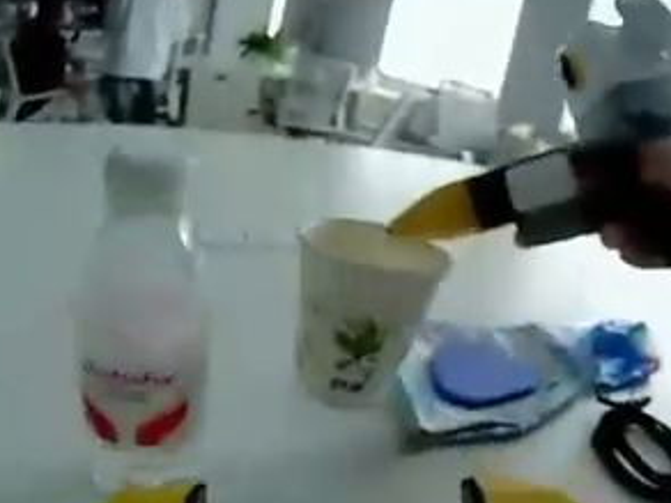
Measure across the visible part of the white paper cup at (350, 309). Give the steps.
Actual span ≈ 5.2 cm
Opposite edges: (302, 285), (409, 339)
Span in pixels = √((409 − 302)² + (339 − 285)²) = 120 px
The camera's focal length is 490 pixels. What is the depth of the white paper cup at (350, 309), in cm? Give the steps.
Distance from the camera = focal length × actual span / span in pixels = 490 × 5.2 / 120 = 21.2 cm
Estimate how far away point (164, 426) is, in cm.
17.6
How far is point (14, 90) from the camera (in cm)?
196.6
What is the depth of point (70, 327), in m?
0.333
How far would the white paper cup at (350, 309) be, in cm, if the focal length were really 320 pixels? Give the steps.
Distance from the camera = focal length × actual span / span in pixels = 320 × 5.2 / 120 = 13.9 cm
